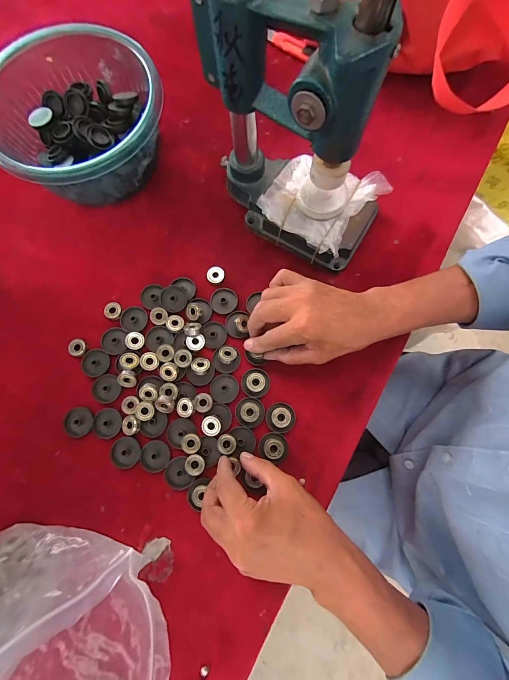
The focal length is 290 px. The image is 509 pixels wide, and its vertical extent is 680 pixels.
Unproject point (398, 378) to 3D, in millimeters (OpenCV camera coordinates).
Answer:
(219, 58, 449)

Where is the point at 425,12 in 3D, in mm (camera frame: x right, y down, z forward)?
(209, -399, 359)

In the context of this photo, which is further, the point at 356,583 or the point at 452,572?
the point at 452,572

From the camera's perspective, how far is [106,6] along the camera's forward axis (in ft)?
1.608

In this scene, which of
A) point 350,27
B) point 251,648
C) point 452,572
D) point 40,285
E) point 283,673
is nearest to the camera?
point 350,27

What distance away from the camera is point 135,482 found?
32.6 centimetres

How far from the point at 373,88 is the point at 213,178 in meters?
0.244

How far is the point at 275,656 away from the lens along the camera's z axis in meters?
0.865

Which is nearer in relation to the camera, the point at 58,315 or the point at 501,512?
the point at 501,512

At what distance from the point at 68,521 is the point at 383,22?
0.499m

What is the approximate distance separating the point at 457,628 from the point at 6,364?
0.535m

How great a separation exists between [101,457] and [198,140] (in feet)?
1.443

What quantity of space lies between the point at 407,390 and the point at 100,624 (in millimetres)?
441

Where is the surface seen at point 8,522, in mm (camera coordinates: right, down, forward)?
(-268, 197, 320)

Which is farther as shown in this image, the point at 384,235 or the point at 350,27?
the point at 384,235

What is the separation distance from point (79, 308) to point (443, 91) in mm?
496

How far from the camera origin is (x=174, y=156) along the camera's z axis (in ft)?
1.372

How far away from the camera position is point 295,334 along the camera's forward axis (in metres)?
0.282

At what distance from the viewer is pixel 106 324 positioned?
36.4cm

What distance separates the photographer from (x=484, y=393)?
0.308 meters

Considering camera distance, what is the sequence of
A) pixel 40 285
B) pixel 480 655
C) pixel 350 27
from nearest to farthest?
pixel 350 27 < pixel 480 655 < pixel 40 285

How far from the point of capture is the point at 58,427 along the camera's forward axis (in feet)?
1.117

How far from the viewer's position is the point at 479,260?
0.304 metres
